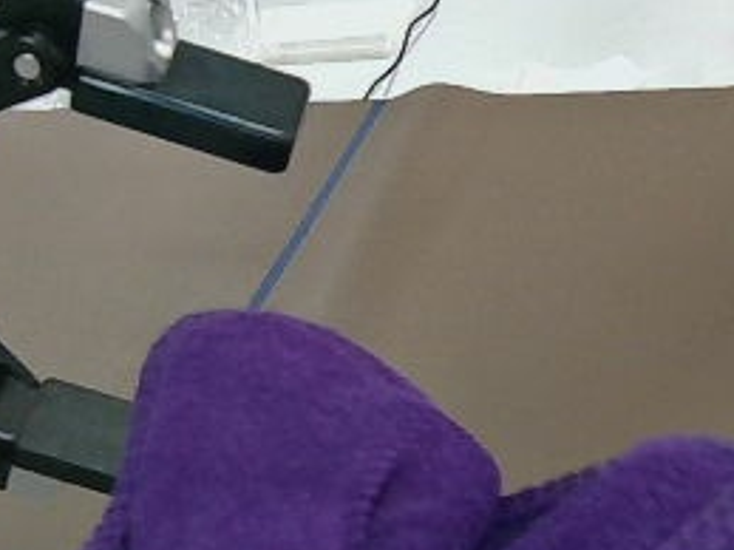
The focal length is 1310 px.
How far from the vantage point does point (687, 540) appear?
0.523 feet

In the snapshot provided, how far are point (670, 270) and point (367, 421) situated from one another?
51.0 centimetres

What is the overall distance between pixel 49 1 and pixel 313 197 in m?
0.62

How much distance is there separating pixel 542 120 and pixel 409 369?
0.20 m

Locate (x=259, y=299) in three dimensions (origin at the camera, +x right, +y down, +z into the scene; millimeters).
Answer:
(-65, 14, 784)

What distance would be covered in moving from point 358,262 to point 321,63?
42.3cm

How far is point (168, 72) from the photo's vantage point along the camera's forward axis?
0.23m

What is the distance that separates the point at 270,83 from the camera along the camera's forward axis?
245 millimetres

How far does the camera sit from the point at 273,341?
0.647 ft

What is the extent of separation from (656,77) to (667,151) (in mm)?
245

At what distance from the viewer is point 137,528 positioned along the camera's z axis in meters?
0.18

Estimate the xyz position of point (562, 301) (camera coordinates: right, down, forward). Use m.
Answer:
(0.102, 0.014, 0.687)

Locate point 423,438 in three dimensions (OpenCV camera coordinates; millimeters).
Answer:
(8, 24, 191)

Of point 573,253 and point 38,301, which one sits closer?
point 573,253

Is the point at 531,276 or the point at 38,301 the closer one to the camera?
the point at 531,276

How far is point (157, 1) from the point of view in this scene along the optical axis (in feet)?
0.75

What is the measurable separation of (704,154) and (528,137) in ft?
0.37

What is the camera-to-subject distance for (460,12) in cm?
113.5

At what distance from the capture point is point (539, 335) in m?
0.68

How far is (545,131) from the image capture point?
797mm
